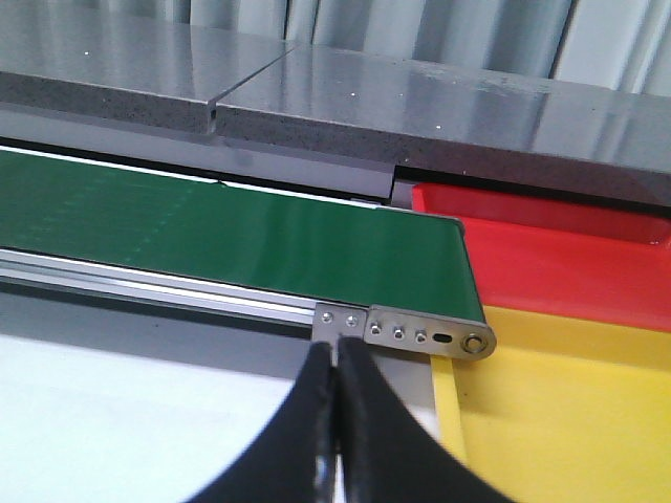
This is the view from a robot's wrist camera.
If you kept only the pixel columns with index below width / 2, would the part of the yellow tray at (560, 418) still be visible?
no
Imagine wiping the image blank with a sideways stroke beginning at the left border. Does the yellow tray at (560, 418) vanish ahead of the centre point?
no
